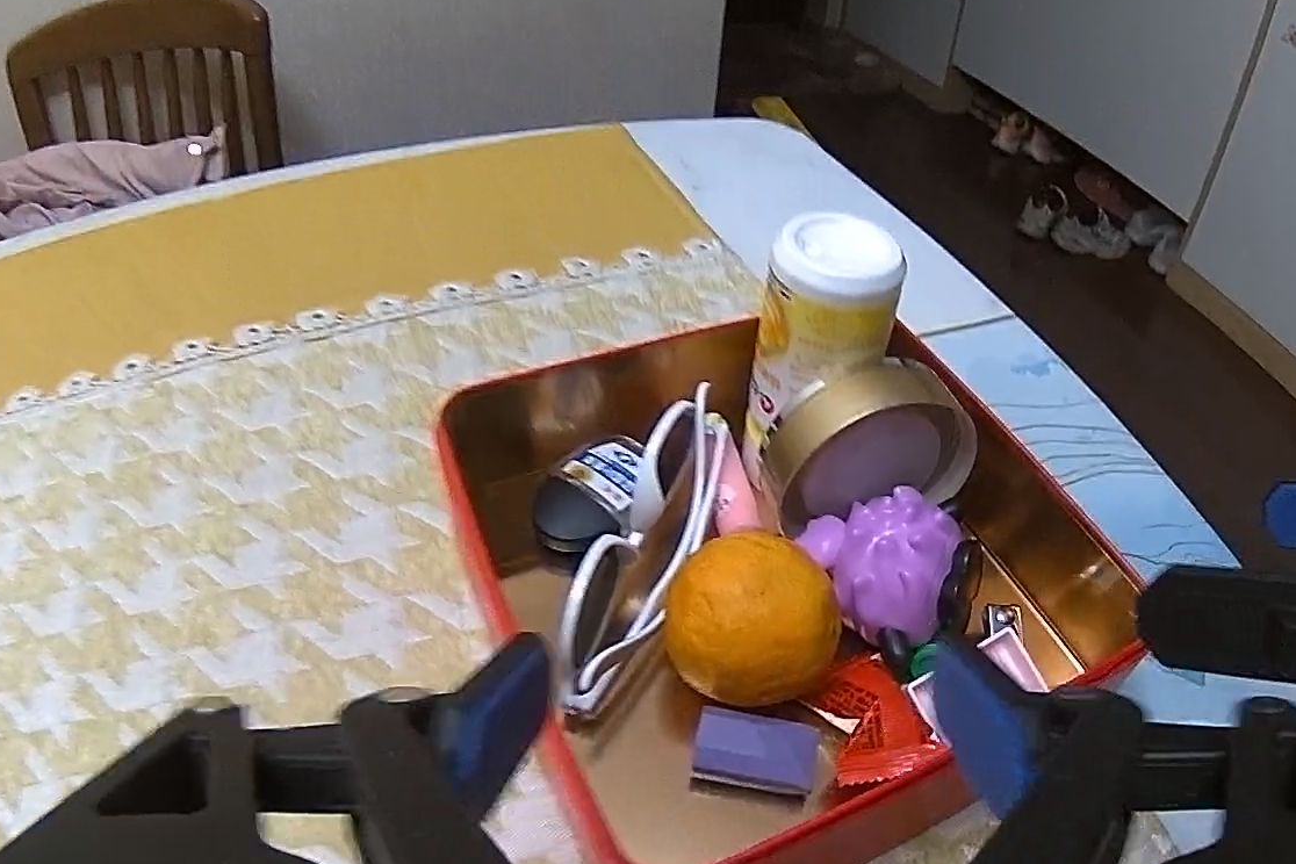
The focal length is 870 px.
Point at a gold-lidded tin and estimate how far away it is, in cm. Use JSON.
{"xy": [888, 425], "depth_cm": 28.0}
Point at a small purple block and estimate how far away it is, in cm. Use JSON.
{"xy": [747, 750], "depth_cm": 24.8}
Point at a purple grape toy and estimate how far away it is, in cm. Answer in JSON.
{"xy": [888, 556], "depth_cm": 27.1}
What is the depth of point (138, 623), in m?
0.270
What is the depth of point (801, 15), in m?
2.979
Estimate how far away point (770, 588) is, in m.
0.249
